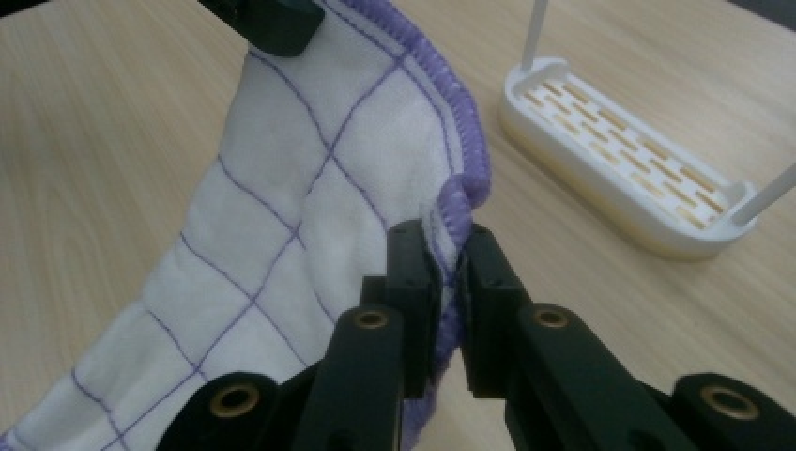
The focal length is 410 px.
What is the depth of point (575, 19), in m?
0.345
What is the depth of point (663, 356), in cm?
20.3
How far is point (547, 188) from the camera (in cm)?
25.8
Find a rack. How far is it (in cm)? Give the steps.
Position in the image: (620, 156)
Endpoints: (512, 69), (751, 226)
Span in the image = sqrt((751 - 512)**2 + (226 - 69)**2) = 286 px
Actual span ~ 16.4 cm
Distance from the camera = focal length * actual span / span in the image = 410 * 16.4 / 286 = 23.5 cm
